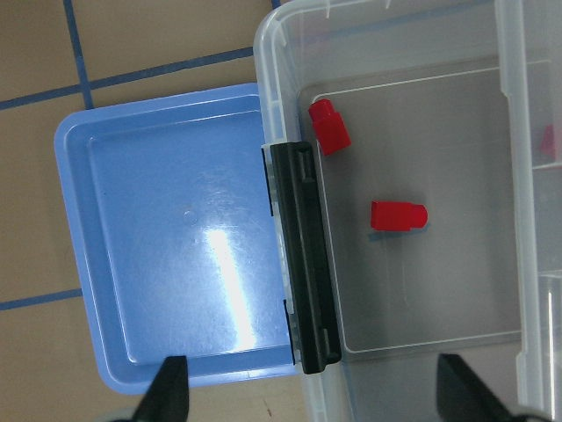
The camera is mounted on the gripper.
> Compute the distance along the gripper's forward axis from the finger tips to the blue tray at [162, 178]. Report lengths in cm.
About 33.1 cm
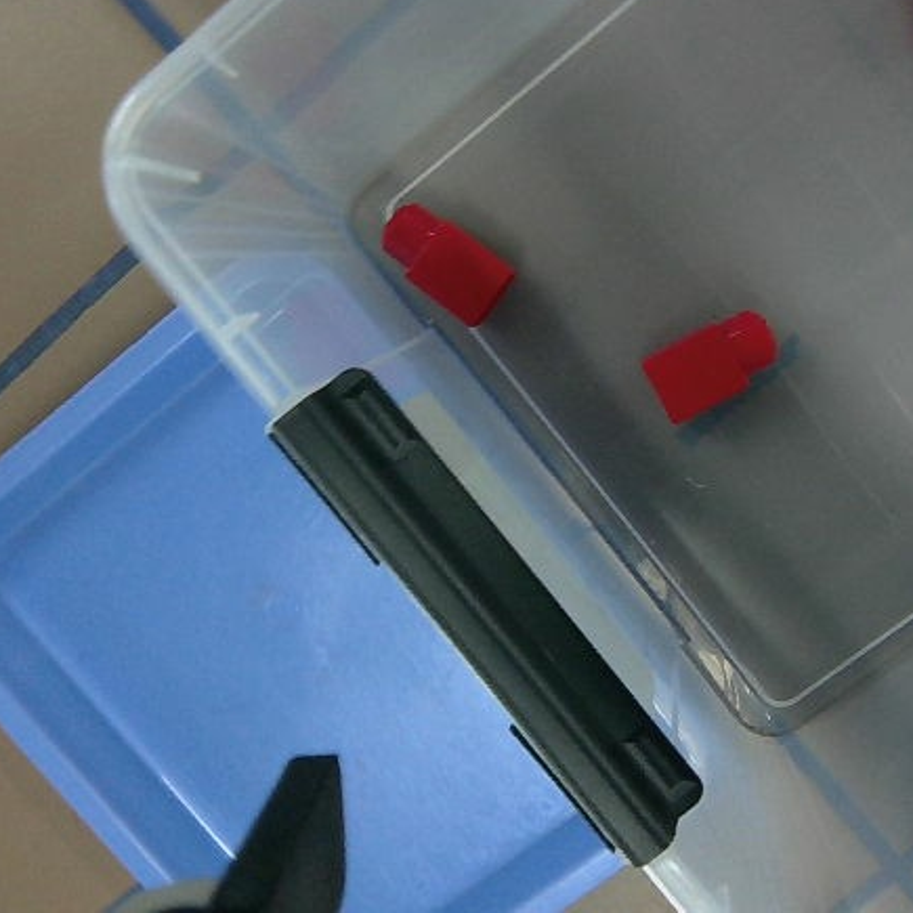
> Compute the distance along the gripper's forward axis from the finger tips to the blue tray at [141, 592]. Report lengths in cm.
About 31.6 cm
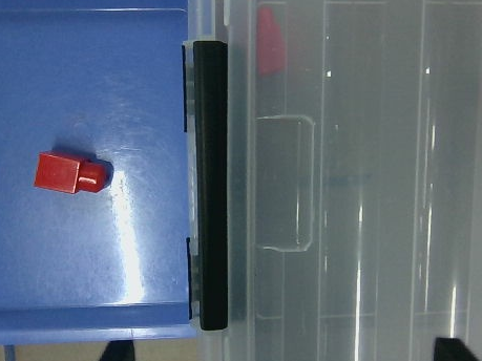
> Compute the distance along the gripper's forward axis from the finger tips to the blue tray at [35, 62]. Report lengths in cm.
About 30.4 cm
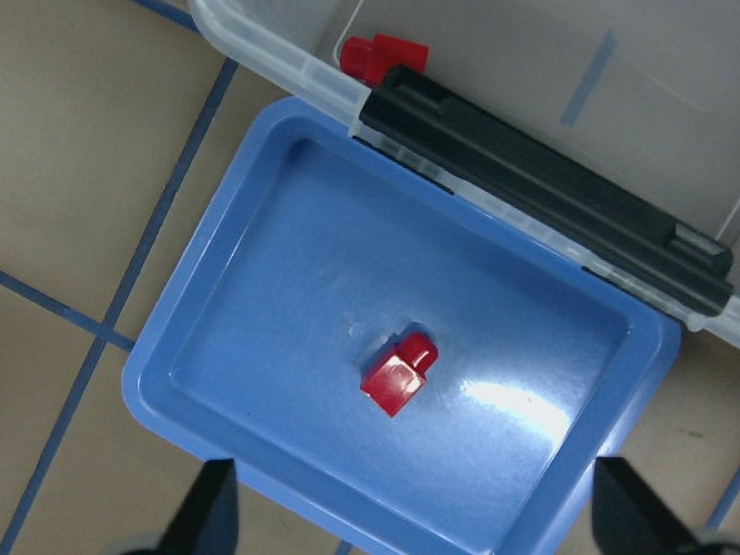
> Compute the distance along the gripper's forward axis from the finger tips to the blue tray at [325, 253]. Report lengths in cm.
About 27.6 cm
